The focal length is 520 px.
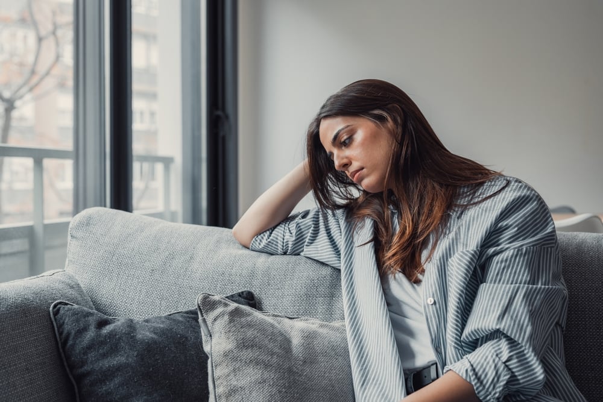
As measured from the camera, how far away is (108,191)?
181 centimetres

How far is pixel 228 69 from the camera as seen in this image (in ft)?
9.12

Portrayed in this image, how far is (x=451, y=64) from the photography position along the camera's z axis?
3.03 m

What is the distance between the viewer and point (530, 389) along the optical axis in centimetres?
91

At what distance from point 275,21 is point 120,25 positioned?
56.4 inches

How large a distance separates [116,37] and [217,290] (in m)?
1.10

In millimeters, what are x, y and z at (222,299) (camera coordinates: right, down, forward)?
(-145, 181, 956)

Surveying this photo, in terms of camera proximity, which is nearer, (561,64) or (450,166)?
(450,166)

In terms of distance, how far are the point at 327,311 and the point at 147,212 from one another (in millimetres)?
1535

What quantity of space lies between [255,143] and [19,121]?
1687 millimetres

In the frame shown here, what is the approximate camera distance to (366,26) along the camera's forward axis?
3.09 metres

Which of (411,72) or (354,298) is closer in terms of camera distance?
(354,298)

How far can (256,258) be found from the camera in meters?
1.23

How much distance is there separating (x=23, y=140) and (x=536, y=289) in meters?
1.47

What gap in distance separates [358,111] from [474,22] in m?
2.17

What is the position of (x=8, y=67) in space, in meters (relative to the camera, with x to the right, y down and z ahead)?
(-0.85, -0.39, 1.52)

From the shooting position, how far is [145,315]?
1.16 meters

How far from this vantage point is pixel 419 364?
105cm

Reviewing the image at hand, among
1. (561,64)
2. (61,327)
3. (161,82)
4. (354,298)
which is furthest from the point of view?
(561,64)

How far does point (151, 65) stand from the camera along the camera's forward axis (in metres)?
2.32

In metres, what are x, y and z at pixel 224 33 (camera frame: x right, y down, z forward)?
(-0.41, -0.89, 2.77)

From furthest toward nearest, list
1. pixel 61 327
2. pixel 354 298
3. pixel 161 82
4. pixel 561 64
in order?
1. pixel 561 64
2. pixel 161 82
3. pixel 354 298
4. pixel 61 327

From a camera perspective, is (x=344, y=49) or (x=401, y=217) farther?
(x=344, y=49)
